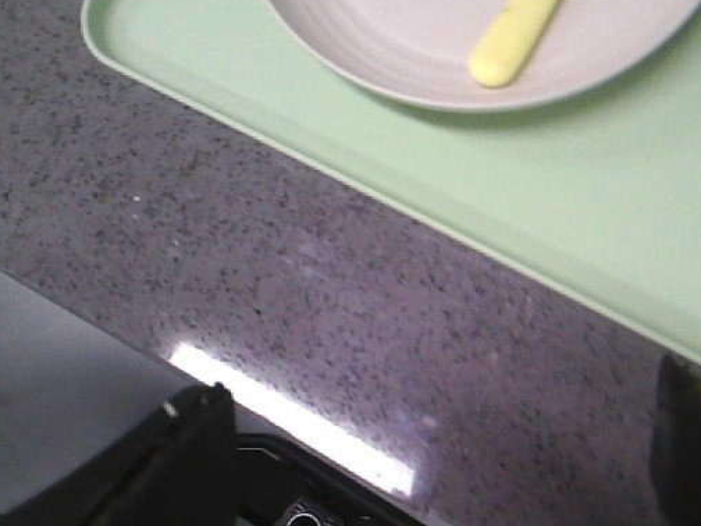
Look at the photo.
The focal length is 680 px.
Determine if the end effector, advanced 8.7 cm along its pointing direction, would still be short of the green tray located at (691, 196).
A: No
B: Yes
B
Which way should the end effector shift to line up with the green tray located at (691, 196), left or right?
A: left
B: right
B
